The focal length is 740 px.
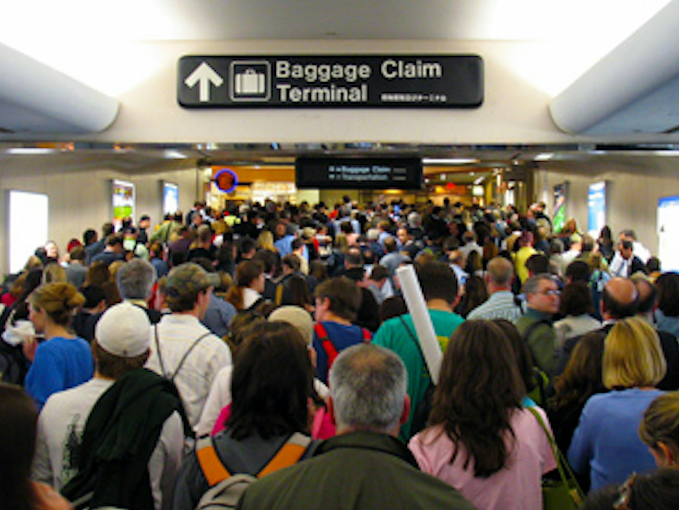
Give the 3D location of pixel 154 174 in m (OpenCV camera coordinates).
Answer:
(-4.41, -1.92, 17.61)

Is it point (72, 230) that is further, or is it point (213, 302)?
point (72, 230)

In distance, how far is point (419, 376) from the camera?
140 inches

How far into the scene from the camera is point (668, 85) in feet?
17.1

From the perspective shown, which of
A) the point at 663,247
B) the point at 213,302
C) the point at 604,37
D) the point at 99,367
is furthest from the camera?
the point at 663,247

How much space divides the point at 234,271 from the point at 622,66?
430 cm

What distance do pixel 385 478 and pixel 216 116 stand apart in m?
6.29

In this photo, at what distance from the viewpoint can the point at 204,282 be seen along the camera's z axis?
3.75 m

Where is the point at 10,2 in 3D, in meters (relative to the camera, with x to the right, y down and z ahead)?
(-2.66, -2.05, 5.94)

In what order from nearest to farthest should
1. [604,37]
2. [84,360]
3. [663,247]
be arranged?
[84,360]
[604,37]
[663,247]

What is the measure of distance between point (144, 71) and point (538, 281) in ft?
16.5

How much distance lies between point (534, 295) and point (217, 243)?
21.9 ft

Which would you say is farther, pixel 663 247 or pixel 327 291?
pixel 663 247

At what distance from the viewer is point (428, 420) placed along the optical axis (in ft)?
9.14

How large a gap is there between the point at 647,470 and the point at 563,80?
549 centimetres

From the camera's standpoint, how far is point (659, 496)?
130 cm

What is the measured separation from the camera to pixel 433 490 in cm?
173

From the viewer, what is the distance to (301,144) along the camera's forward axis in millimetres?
7545

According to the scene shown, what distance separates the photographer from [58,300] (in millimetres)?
3781

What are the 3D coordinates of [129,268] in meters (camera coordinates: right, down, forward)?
(-1.33, 0.08, 4.72)

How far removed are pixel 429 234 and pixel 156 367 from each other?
33.0 feet

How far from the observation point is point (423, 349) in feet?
10.4

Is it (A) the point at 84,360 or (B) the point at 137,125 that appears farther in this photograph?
(B) the point at 137,125
